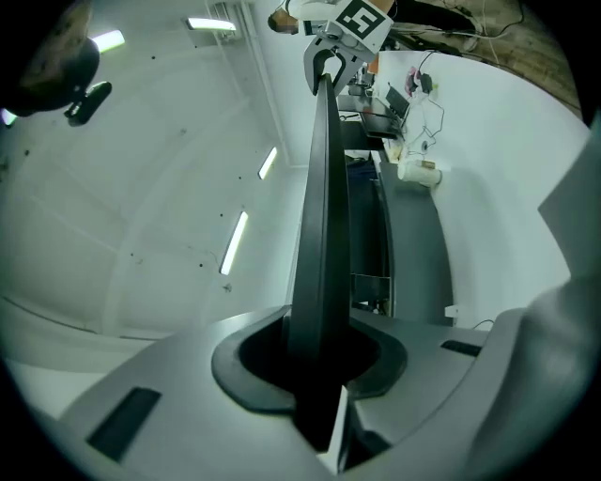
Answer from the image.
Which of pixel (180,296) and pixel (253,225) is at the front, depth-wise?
Pixel (180,296).
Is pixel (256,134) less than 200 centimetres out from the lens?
No.
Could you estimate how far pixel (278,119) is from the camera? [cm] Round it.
About 342 centimetres.
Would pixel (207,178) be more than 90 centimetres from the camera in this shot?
Yes.
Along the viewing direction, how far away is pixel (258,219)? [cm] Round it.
About 393 centimetres.
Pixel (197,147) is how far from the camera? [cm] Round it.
About 196 centimetres.
